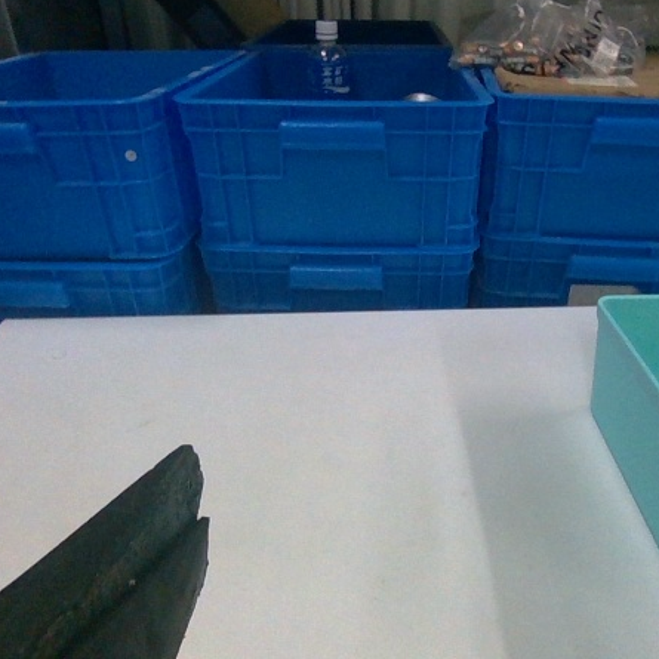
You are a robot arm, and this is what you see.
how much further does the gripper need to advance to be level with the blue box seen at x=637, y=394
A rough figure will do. Something like 9 in.
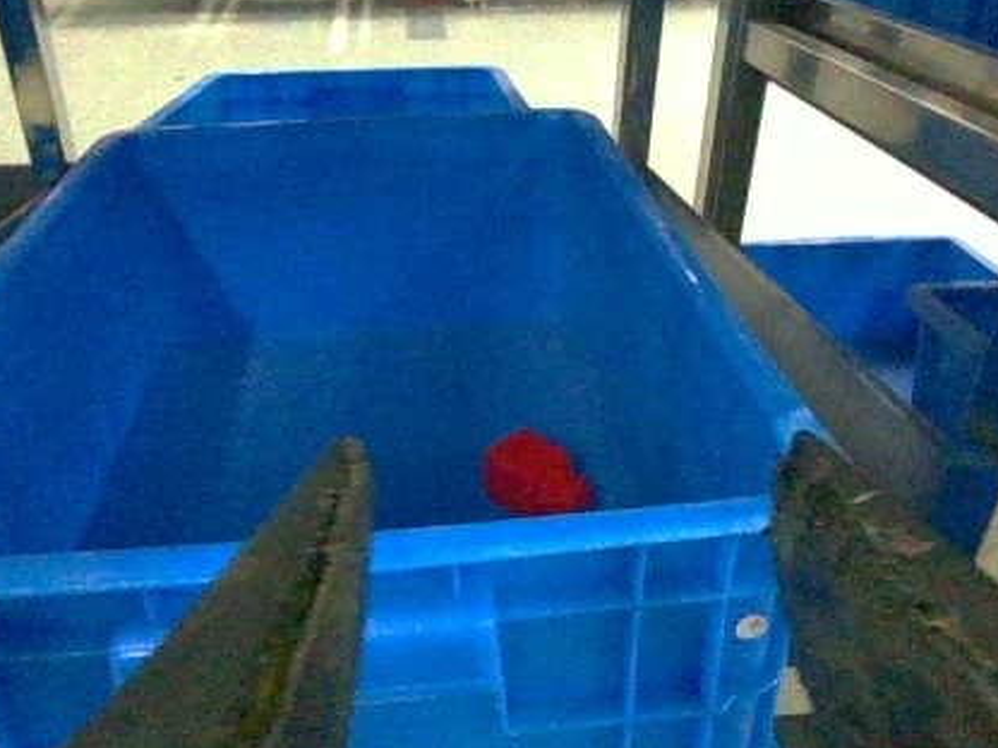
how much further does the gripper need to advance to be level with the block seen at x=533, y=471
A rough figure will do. Something like 12 in.
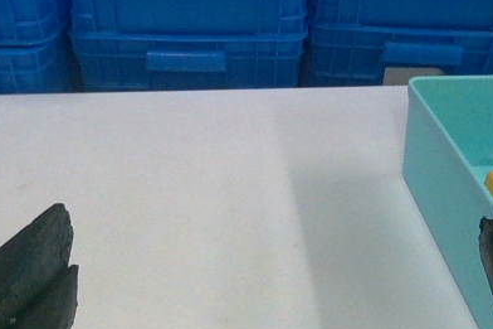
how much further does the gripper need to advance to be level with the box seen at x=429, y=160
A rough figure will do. Something like 10 in.
